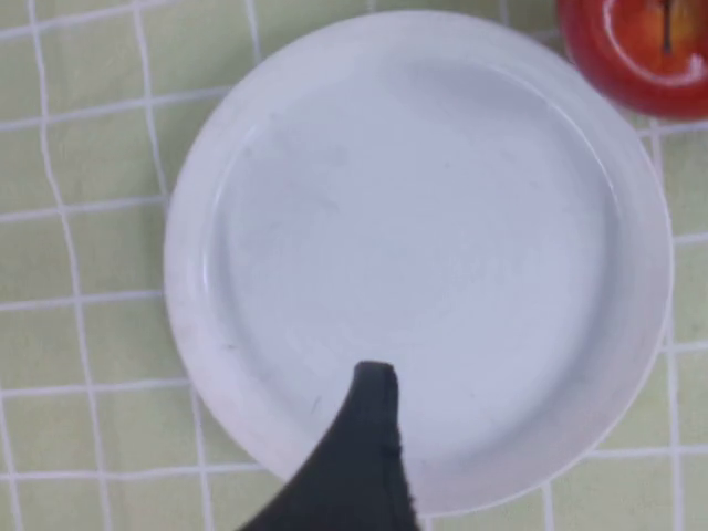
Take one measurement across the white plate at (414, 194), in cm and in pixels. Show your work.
Physical span ≈ 19.1 cm
Edges: (174, 197), (664, 318)
Span in the image = √((664 − 174)² + (318 − 197)²) = 505 px
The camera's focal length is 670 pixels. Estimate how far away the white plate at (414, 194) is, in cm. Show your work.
Depth = focal length × physical span / span in the image = 670 × 19.1 / 505 = 25.3 cm
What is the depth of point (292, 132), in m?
0.271
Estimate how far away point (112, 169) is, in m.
0.295
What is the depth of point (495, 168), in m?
0.258
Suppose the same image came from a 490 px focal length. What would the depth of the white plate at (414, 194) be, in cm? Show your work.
Depth = focal length × physical span / span in the image = 490 × 19.1 / 505 = 18.5 cm
